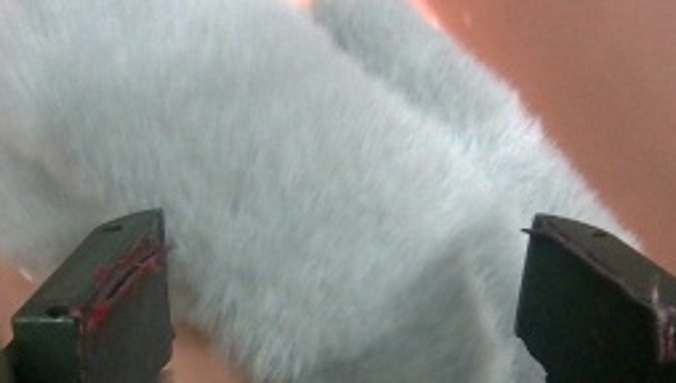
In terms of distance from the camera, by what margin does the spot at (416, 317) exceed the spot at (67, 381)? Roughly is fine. The gap is 53 mm.
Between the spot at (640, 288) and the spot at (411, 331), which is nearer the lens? The spot at (640, 288) is closer to the camera.
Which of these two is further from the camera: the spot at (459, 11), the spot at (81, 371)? It's the spot at (459, 11).
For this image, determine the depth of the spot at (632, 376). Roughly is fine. Around 73 mm.
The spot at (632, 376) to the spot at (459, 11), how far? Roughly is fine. Estimated: 166 mm.
